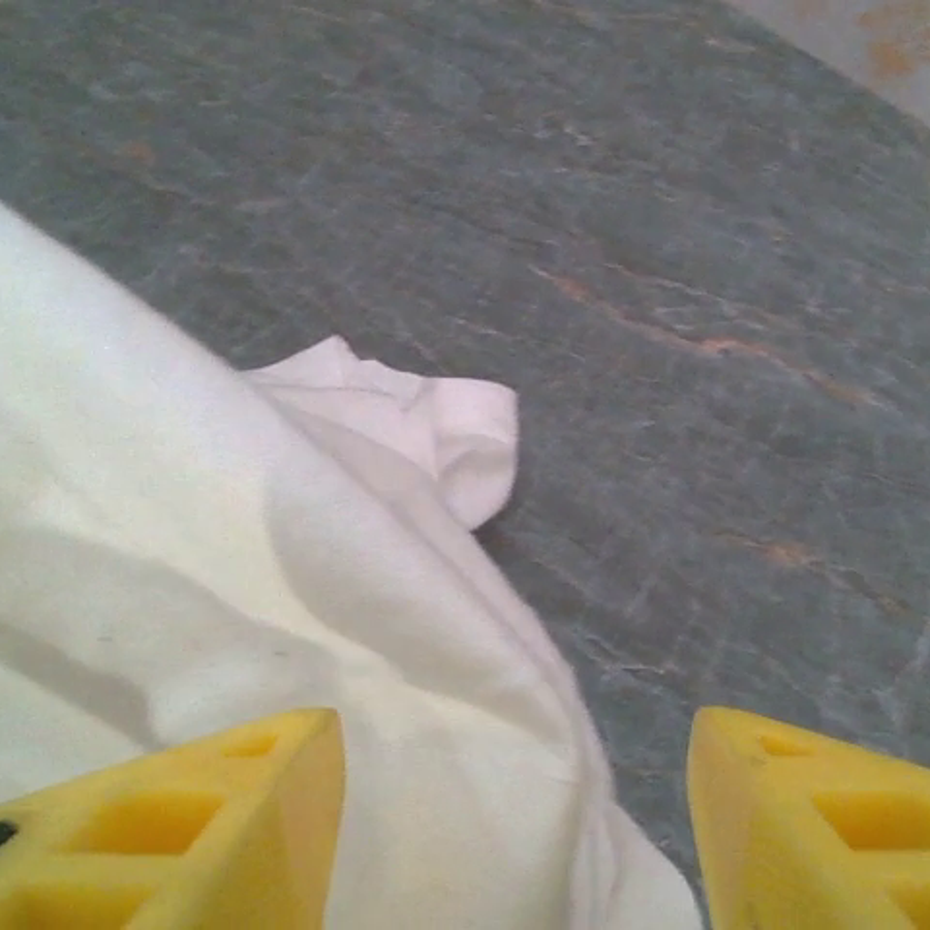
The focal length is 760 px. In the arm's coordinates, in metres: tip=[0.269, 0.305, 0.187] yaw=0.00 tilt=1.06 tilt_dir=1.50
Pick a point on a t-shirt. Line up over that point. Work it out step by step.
T-shirt: at (450, 438)
Where the gripper would land: (456, 881)
Gap right in the picture ≈ -0.010 m
Gap up in the picture ≈ 0.131 m
Picture right, in the arm's axes = (cos(yaw), sin(yaw)) = (cos(0.00), sin(0.00)) = (1.000, 0.000)
Picture up, in the arm's axes = (-sin(yaw), cos(yaw)) = (0.000, 1.000)
Move = gap right × picture right + gap up × picture up = -0.010 × (1.000, 0.000) + 0.131 × (0.000, 1.000) = (-0.010, 0.131) m
Target = tip + move = (0.269, 0.305) + (-0.010, 0.131) = (0.259, 0.436) m
Distance to move = √((-0.010)² + 0.131²) = 0.131 m
Lined up before the move (within 0.02 m)? 0.131 ≥ 0.02, so no
